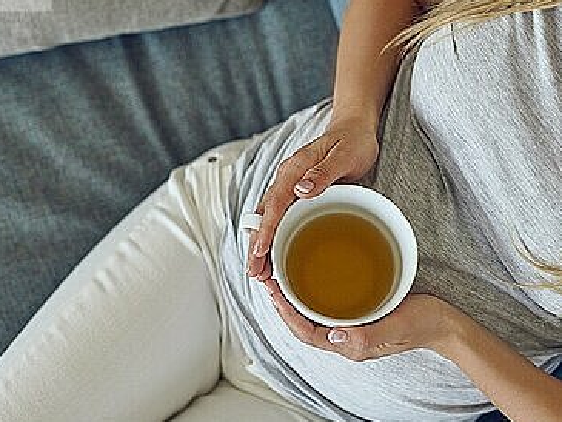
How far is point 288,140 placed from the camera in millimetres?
1105

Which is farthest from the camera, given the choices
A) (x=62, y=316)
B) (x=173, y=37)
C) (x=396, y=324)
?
(x=173, y=37)

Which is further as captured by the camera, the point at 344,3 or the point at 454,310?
the point at 344,3

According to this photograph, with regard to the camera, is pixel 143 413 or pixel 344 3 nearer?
pixel 143 413

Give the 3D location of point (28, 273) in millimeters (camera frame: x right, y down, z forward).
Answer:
(-289, 71, 1220)

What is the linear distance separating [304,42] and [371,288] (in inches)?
22.1

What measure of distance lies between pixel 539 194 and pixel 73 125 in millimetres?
589

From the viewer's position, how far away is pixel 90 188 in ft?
4.14

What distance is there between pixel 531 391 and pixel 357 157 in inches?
10.3

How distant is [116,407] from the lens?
1073mm

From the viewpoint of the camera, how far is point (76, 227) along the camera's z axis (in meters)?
1.25

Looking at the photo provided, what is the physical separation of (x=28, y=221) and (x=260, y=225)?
1.44 ft

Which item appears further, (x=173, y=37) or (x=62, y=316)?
(x=173, y=37)

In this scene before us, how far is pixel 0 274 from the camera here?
1.21m

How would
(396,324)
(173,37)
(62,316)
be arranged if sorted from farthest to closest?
(173,37), (62,316), (396,324)

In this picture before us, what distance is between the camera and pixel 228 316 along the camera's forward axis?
1.13 m

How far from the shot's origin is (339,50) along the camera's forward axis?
1119mm

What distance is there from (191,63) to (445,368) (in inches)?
20.7

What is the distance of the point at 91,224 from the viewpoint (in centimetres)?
125

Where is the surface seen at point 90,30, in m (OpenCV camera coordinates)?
(-0.23, -0.21, 1.26)

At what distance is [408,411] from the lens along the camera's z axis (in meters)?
1.07

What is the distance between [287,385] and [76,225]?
329 mm

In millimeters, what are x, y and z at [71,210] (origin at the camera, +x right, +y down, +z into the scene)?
(-246, -1, 1252)
